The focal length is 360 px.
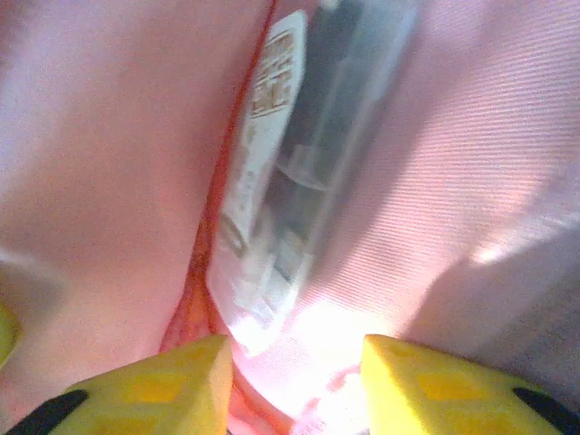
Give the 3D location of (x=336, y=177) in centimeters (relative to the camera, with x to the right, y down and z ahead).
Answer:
(1.2, -1.1, 9.0)

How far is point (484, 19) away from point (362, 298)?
0.206ft

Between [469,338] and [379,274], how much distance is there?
0.022 metres

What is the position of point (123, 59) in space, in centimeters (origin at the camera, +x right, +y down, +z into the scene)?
(-4.9, -4.7, 10.2)

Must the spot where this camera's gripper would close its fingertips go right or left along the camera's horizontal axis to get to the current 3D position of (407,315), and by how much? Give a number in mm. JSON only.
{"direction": "right", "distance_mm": 25}

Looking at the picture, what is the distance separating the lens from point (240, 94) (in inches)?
4.90

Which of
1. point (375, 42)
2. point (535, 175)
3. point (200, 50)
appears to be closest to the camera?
point (535, 175)

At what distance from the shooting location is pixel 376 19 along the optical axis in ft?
0.264

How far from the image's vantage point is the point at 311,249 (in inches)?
3.85

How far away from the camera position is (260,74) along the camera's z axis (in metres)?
0.108

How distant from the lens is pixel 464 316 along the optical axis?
0.231ft

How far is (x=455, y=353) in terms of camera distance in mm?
73

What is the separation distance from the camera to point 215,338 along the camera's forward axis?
0.087 m

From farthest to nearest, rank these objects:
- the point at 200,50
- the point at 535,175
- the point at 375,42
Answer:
1. the point at 200,50
2. the point at 375,42
3. the point at 535,175

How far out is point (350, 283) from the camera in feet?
0.291

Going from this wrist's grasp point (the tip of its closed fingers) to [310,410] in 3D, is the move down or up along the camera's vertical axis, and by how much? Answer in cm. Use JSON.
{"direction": "down", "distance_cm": 2.3}

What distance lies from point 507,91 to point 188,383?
7.9cm

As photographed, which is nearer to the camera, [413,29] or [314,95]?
[413,29]

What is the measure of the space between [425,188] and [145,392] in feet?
0.222

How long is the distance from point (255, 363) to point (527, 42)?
11.3cm

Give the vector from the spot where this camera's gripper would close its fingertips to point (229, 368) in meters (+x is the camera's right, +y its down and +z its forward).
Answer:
(-0.017, 0.003, -0.002)

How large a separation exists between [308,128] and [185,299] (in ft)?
0.311

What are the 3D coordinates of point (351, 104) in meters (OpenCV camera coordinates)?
(0.015, -0.028, 0.086)

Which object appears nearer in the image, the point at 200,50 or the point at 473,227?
the point at 473,227

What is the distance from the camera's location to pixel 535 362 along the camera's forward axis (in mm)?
63

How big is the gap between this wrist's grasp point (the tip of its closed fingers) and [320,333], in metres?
0.009

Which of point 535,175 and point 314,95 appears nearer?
point 535,175
